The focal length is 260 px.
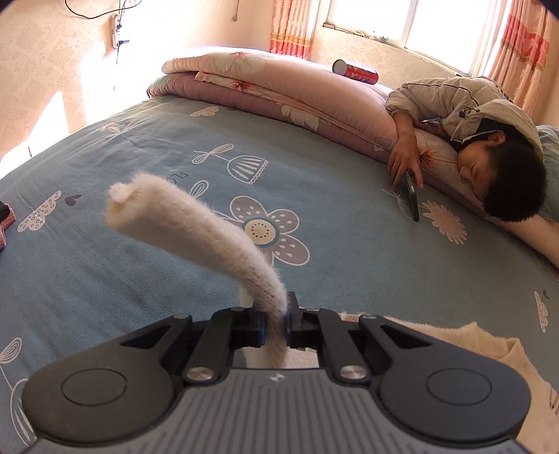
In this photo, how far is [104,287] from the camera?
1.006ft

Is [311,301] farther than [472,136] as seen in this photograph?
No

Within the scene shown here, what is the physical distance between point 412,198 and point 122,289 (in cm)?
57.9

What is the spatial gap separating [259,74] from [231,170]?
0.431 metres

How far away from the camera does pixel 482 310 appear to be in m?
0.380

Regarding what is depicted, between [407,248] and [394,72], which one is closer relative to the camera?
[407,248]

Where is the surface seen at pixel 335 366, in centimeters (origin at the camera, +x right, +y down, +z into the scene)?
(1.5, 3.5, 6.2)

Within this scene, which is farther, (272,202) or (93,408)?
(272,202)

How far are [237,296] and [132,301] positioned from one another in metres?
0.146

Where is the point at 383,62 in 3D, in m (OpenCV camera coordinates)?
(0.893, -1.462, 1.700)

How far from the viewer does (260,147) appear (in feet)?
2.069

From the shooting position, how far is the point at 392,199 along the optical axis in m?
0.577

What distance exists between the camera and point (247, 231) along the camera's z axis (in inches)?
16.80

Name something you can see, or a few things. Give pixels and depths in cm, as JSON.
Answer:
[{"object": "dark phone", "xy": [410, 196], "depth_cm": 52.3}, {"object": "blue flower-print sheet", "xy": [140, 157], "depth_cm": 53.2}, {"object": "pink folded quilt", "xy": [265, 83], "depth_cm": 74.0}, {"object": "pale padded jacket", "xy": [464, 101], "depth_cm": 47.5}]

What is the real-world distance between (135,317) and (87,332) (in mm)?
76

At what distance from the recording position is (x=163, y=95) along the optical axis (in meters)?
0.907

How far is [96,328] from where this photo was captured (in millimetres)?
265

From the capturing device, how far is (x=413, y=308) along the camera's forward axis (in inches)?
14.41
